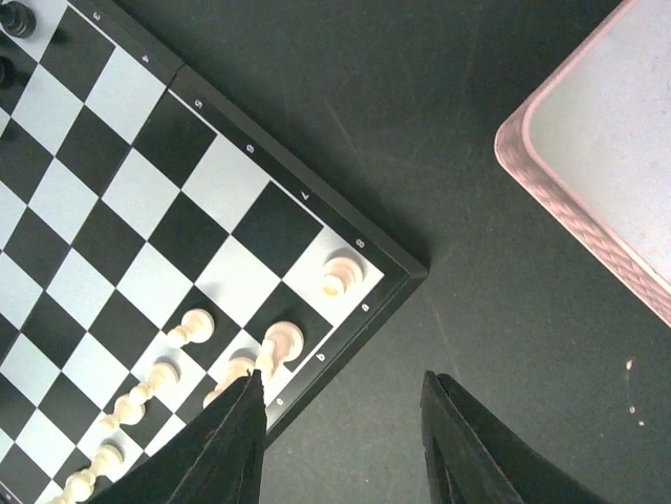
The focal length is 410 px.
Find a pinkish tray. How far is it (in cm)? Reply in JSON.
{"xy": [585, 144], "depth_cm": 16.1}
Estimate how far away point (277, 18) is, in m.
0.18
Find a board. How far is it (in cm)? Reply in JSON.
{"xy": [152, 205], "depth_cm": 19.3}
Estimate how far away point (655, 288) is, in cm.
12.3
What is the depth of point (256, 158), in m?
0.18
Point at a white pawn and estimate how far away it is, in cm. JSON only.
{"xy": [196, 328], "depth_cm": 19.1}
